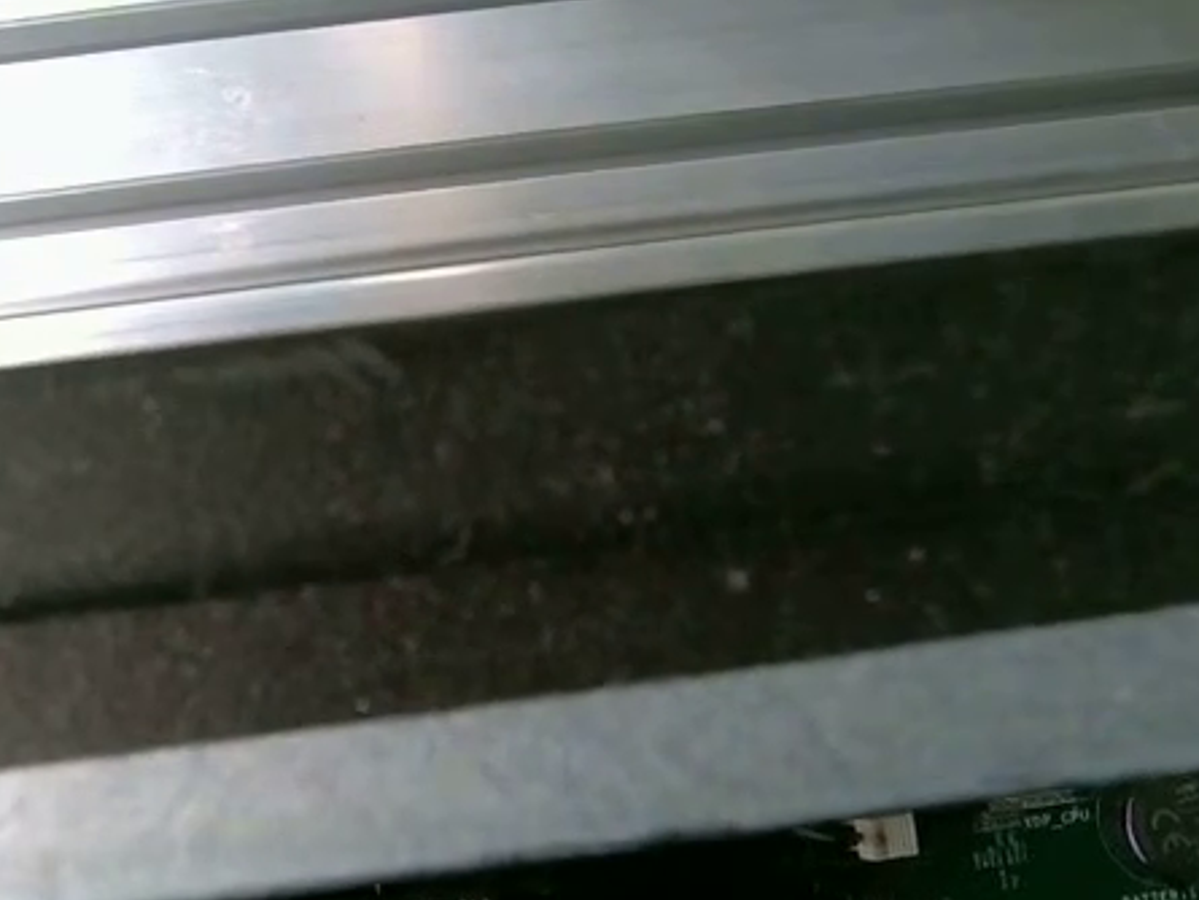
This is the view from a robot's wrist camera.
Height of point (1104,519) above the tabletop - 17.3 centimetres.
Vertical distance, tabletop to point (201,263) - 0.0 centimetres.
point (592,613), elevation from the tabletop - 17.3 centimetres.
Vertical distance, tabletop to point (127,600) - 17.4 centimetres.
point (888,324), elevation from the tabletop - 17.5 centimetres.
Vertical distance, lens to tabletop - 20.9 centimetres.
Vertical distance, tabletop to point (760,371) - 17.5 centimetres.
